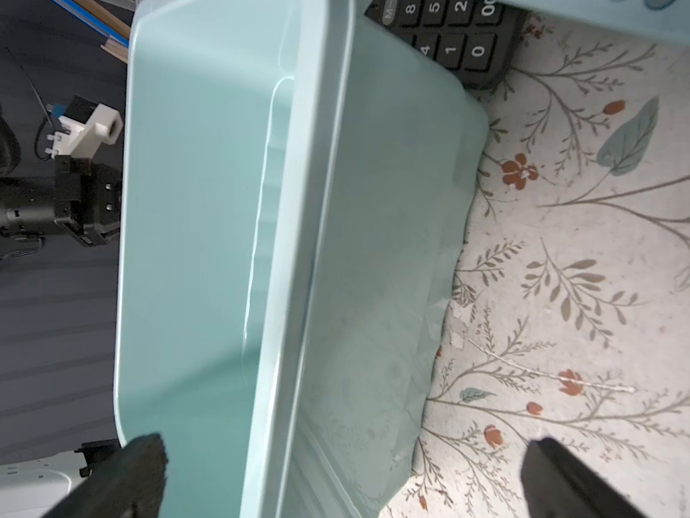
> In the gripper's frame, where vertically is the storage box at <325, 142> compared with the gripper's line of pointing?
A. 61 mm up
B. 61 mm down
A. 61 mm up
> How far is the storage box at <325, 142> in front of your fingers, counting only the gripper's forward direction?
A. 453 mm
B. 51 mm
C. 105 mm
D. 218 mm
B. 51 mm
